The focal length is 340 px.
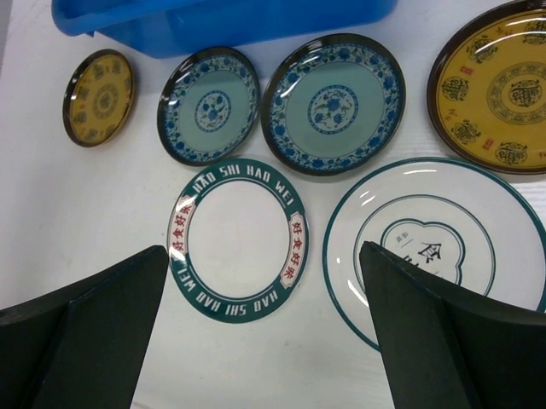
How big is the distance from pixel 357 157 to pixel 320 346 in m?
0.191

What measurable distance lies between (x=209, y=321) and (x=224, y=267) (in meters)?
0.066

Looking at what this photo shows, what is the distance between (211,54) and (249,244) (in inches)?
9.42

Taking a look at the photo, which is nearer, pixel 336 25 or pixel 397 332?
pixel 397 332

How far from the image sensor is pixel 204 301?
1.258 feet

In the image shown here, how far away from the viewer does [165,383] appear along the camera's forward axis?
1.323 ft

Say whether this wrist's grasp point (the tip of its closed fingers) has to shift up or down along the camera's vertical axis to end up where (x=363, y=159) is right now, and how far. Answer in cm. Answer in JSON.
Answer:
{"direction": "up", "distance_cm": 6.4}

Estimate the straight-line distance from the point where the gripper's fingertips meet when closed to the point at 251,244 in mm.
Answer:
231

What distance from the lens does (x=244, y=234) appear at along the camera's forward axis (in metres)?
0.383

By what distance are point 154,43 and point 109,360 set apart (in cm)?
41.0

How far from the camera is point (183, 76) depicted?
437 mm

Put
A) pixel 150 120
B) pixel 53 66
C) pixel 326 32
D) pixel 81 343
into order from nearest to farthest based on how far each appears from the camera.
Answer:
pixel 81 343
pixel 326 32
pixel 150 120
pixel 53 66

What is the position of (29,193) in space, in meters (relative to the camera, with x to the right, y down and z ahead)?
(-0.415, -0.022, 0.563)

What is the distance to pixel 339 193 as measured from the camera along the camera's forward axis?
0.343m

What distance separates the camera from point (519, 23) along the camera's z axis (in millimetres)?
287

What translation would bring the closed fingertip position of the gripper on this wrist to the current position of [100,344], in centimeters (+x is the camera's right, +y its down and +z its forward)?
(-4.3, 1.9, -5.7)

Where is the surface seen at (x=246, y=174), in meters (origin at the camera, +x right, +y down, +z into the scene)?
(-0.031, -0.037, 0.381)

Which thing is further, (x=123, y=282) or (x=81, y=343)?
(x=123, y=282)

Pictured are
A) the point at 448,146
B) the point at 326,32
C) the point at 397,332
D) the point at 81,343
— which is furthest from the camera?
the point at 326,32

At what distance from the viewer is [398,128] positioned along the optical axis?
0.326 metres

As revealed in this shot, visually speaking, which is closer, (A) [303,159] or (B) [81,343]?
(B) [81,343]

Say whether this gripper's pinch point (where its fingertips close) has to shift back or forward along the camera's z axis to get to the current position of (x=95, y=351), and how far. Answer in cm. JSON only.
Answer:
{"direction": "back", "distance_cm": 6.0}

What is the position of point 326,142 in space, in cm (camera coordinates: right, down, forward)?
(5.4, -6.7, 35.2)

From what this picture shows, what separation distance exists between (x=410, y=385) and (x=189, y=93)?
42.2 centimetres

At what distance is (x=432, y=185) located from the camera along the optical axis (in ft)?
1.007

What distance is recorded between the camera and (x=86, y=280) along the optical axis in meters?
0.101

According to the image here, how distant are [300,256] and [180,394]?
225mm
